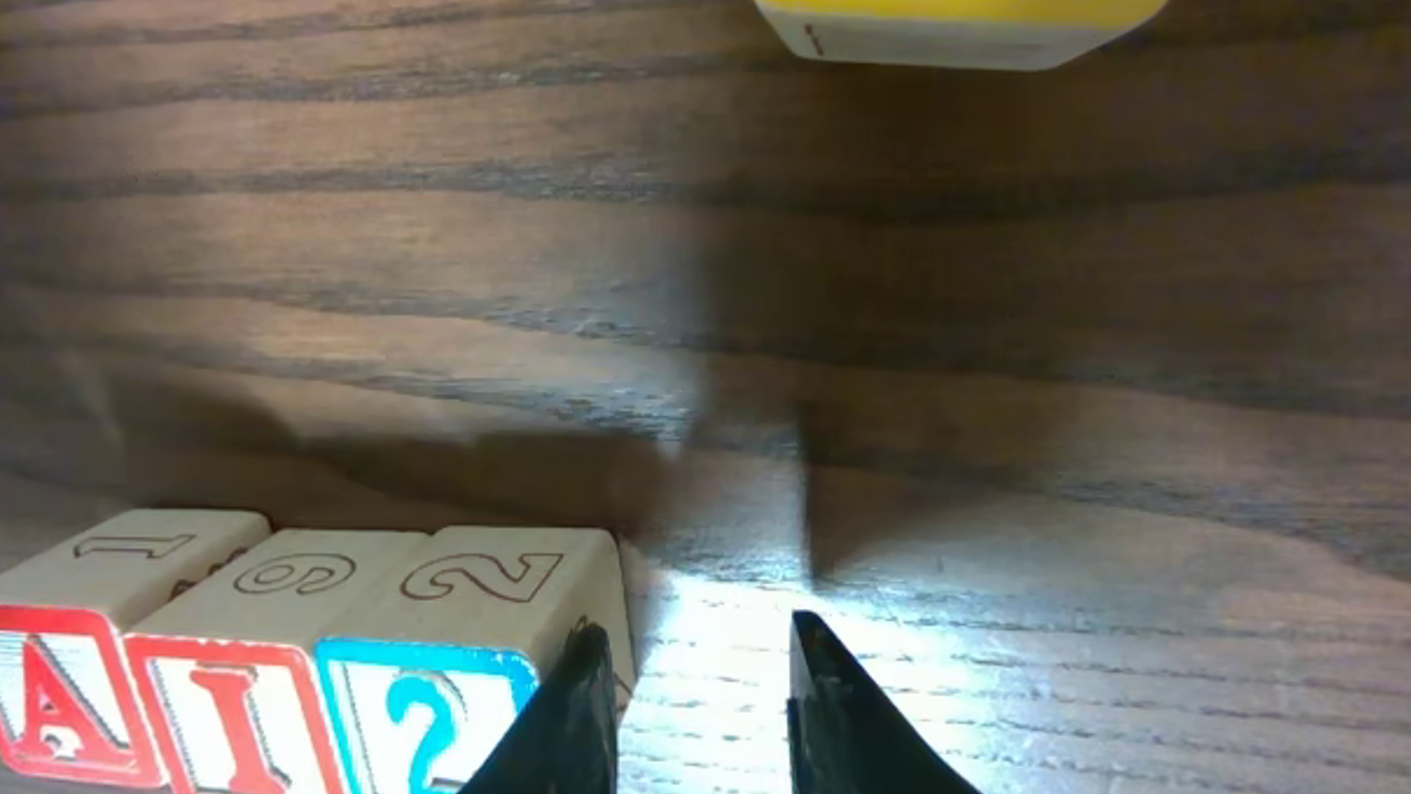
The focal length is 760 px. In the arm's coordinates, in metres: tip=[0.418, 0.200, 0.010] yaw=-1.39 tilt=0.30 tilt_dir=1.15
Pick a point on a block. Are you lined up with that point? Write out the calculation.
Block: pixel (38, 622)
Where the gripper would land: (707, 616)
Offset right in the picture ≈ -0.085 m
Offset up in the picture ≈ 0.003 m
Picture right, in the arm's axes = (cos(yaw), sin(yaw)) = (cos(-1.39), sin(-1.39)) = (0.180, -0.984)
Picture up, in the arm's axes = (-sin(yaw), cos(yaw)) = (0.984, 0.180)
Move = offset right · picture right + offset up · picture up = -0.085 · (0.180, -0.984) + 0.003 · (0.984, 0.180) = (-0.012, 0.084) m
Goal = tip + move = (0.418, 0.200) + (-0.012, 0.084) = (0.406, 0.284) m
Length of the move = √((-0.012)² + 0.084²) = 0.085 m
Lined up (within 0.02 m)? 0.085 ≥ 0.02, so no
